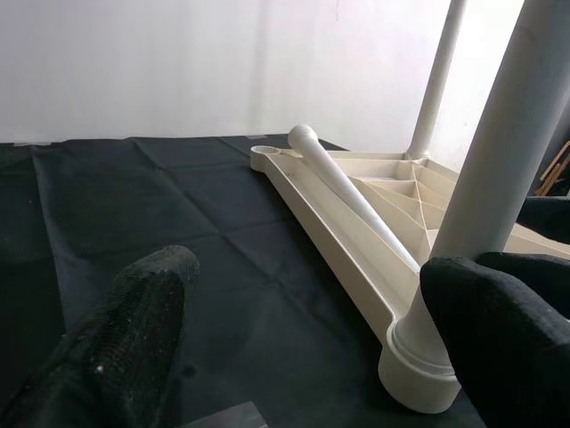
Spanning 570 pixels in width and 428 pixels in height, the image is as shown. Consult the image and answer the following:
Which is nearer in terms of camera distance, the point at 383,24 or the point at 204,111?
the point at 204,111

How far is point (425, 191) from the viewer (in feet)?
1.78

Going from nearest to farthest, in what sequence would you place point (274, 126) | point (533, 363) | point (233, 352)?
point (533, 363)
point (233, 352)
point (274, 126)

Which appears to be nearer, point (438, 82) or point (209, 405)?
point (209, 405)

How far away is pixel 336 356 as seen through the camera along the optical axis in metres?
0.26

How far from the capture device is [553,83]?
0.15 meters

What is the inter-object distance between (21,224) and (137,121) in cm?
36.1

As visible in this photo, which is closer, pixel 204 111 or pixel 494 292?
pixel 494 292

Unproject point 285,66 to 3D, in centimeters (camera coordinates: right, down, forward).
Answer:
(-0.6, -31.9, 79.2)

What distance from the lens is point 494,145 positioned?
6.39 inches

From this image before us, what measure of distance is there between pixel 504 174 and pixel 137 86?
63.1cm

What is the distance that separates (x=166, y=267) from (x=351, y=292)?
0.767 ft

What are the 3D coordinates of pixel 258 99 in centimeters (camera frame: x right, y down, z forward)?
(-6.4, -24.7, 79.0)

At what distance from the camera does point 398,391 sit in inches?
8.56

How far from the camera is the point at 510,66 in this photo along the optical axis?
154 mm

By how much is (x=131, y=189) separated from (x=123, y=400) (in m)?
0.44

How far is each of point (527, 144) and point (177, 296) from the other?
157mm

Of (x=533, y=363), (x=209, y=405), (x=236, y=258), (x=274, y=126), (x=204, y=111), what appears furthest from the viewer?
(x=274, y=126)

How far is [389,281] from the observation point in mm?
327

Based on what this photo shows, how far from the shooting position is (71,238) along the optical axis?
13.44 inches

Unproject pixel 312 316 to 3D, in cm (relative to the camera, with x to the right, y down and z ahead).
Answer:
(1.9, 8.2, 28.8)

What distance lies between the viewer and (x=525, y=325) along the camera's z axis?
65mm

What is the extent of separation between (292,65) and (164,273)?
0.80 metres
